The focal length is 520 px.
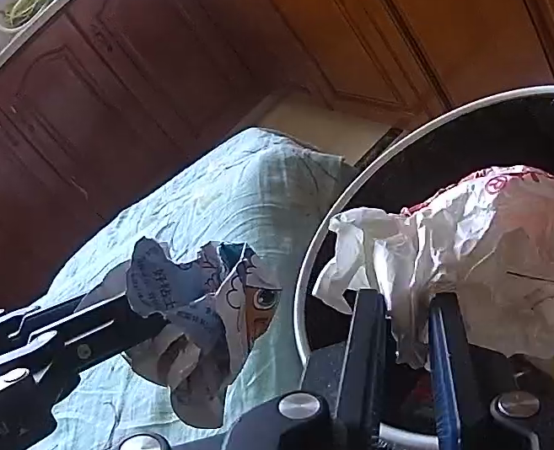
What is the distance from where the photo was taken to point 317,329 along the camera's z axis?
25.4 cm

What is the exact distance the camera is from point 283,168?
456mm

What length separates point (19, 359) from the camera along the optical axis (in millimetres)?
139

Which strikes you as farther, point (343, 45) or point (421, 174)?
point (343, 45)

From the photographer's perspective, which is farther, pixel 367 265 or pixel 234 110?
pixel 234 110

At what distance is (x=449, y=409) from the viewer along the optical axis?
0.256 feet

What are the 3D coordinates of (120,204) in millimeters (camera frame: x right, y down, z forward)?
(-534, -59, 1702)

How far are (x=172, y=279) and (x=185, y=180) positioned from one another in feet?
1.779

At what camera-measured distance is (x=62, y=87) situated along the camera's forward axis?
1504 mm

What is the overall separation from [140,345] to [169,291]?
2.3cm

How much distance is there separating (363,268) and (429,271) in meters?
0.021

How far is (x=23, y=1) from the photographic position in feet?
5.533

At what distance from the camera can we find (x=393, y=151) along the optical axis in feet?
0.979

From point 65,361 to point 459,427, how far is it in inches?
4.80

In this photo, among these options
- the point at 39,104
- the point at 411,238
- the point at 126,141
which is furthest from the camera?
the point at 126,141

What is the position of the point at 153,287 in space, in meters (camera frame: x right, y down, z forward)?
(-0.042, 0.021, 0.173)

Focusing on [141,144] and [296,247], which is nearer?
[296,247]

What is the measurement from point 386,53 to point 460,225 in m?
0.866

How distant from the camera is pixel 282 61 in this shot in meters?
1.415

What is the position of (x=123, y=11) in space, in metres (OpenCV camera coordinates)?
(-0.512, -0.644, 1.492)

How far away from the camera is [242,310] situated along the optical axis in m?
0.177

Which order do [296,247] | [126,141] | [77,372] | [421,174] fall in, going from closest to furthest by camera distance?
[77,372] < [421,174] < [296,247] < [126,141]

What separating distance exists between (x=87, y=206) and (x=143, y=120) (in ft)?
1.116
